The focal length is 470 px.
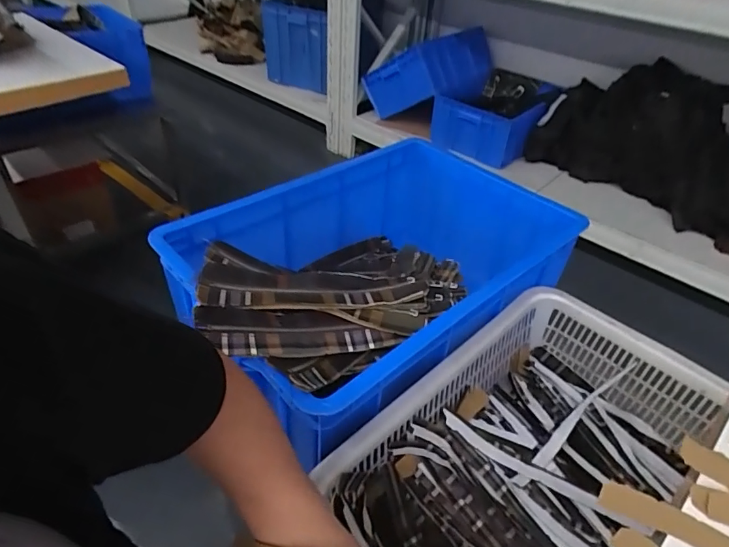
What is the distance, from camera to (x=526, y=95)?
211.6 cm

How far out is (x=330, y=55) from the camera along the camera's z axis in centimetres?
207.2

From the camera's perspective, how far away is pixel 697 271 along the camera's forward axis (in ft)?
5.046

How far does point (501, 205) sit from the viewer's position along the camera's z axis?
0.770 m

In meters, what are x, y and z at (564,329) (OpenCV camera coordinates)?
(0.280, 0.079, 0.660)

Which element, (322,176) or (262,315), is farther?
(322,176)

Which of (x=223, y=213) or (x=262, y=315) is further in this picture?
(x=223, y=213)

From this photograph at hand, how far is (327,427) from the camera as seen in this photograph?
449 millimetres

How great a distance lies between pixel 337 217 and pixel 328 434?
43.6 centimetres

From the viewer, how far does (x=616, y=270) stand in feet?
5.499

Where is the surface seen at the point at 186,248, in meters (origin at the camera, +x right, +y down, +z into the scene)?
(-0.240, -0.034, 0.638)

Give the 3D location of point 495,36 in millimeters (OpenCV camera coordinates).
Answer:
(574, -1039, 2064)

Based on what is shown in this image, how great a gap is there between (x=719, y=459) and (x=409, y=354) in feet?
0.861

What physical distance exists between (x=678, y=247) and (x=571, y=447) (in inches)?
55.91

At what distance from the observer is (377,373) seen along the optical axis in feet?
1.504

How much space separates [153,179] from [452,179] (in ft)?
4.405

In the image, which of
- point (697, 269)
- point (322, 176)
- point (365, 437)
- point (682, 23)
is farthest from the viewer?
point (697, 269)

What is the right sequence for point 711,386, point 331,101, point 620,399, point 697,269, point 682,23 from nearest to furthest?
1. point 711,386
2. point 620,399
3. point 682,23
4. point 697,269
5. point 331,101

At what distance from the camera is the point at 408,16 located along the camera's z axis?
2.454m

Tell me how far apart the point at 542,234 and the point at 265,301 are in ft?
1.482

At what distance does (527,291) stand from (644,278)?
123.6 centimetres

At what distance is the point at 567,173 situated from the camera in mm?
1859
